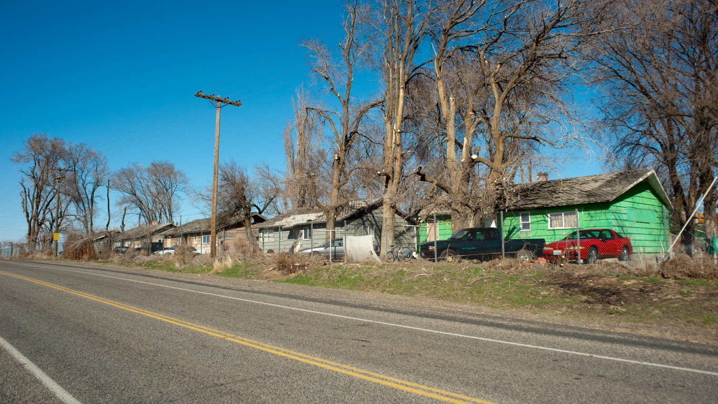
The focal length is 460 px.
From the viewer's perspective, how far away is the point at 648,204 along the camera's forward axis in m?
27.3

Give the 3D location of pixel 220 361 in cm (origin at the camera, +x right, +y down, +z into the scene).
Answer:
(-181, 208, 597)

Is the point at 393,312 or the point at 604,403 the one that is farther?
the point at 393,312

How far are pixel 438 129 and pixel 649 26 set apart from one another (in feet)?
39.5

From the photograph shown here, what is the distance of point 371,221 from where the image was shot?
35844mm

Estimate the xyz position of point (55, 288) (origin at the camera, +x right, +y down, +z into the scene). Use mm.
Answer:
(-9925, 2815, 14984)

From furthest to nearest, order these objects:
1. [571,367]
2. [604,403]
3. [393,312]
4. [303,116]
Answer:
1. [303,116]
2. [393,312]
3. [571,367]
4. [604,403]

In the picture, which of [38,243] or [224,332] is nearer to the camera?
[224,332]

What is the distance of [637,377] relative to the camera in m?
5.39

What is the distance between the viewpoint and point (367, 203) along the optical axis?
35344mm

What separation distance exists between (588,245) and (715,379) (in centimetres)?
1488

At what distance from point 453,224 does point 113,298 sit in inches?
639

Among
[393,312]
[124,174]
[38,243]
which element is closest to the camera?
[393,312]

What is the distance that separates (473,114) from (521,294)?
16140 mm

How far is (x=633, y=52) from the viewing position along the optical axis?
24.3 m

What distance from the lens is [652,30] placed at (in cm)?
2250

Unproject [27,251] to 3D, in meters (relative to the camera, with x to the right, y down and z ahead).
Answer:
(-40.02, 6.00, 55.25)

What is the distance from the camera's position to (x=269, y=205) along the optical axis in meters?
49.7

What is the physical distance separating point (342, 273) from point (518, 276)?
274 inches

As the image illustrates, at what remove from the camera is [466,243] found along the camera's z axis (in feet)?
66.8

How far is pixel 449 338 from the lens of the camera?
7504mm

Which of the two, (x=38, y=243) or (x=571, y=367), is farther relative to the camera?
(x=38, y=243)

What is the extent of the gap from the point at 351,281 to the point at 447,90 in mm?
14726
